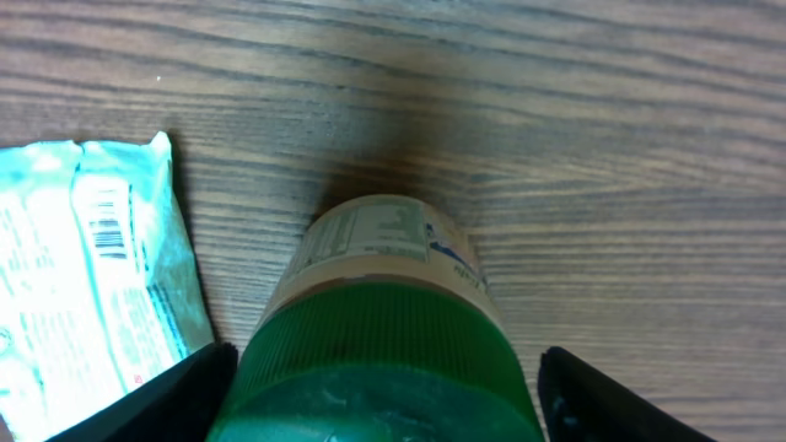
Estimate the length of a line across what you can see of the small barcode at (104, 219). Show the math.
Actual size ≈ 2.1 cm
Edges: (100, 193), (110, 258)
Size in pixels = √((110 - 100)² + (258 - 193)²) = 66 px
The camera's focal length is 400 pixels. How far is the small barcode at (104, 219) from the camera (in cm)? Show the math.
Depth = focal length × actual size / size in pixels = 400 × 2.1 / 66 = 12.7 cm
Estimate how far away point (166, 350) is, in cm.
14.3
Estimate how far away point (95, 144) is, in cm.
13.2
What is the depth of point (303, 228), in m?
0.145
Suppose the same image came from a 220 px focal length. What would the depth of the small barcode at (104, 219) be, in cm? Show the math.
Depth = focal length × actual size / size in pixels = 220 × 2.1 / 66 = 7.0 cm
